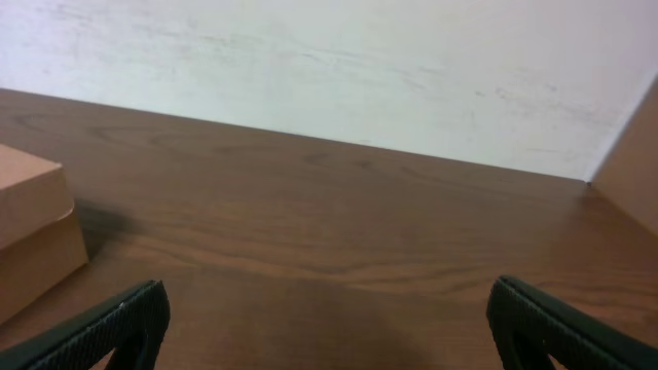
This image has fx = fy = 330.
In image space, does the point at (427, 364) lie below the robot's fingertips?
yes

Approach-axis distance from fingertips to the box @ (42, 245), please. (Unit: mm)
roughly 132 millimeters

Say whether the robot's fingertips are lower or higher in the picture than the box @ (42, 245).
lower

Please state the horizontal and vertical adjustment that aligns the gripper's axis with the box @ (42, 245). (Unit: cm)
left 21.3 centimeters, down 7.3 centimeters

